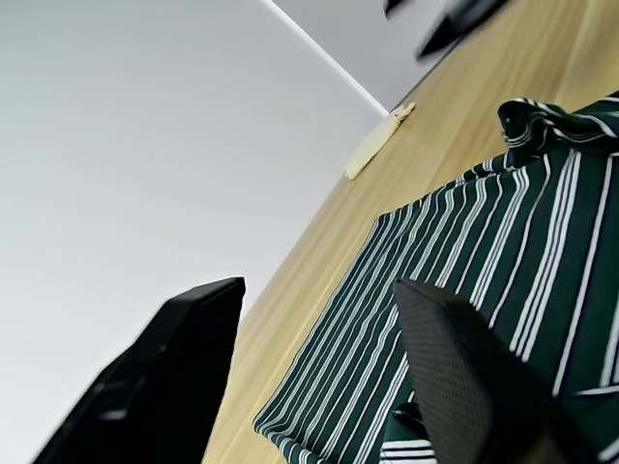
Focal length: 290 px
Is the camera more than 0.37 meters away from the point at (x=17, y=65)? Reply YES or NO. -> YES
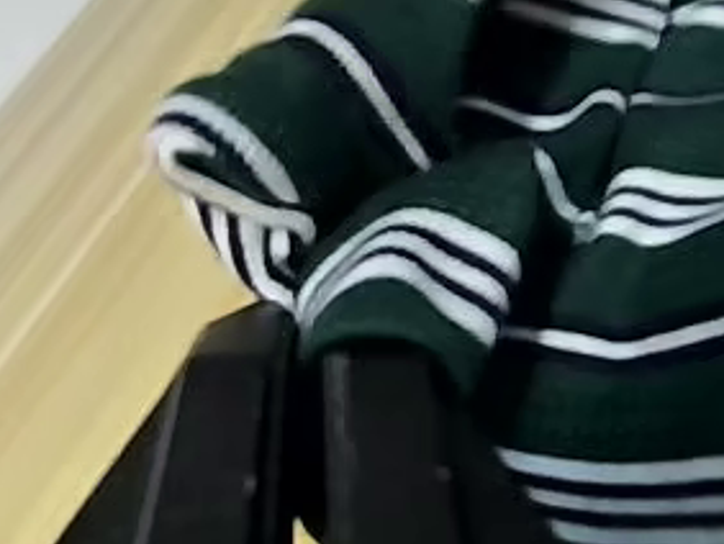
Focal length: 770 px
Is the camera more than 0.1 meters away from the point at (x=293, y=342)? Reply YES or NO. -> NO
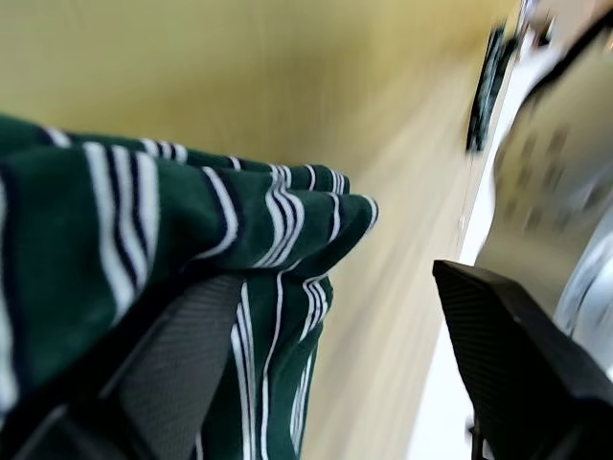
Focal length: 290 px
Is the camera more than 0.03 meters away from the point at (x=97, y=277)? Reply YES or NO. -> YES
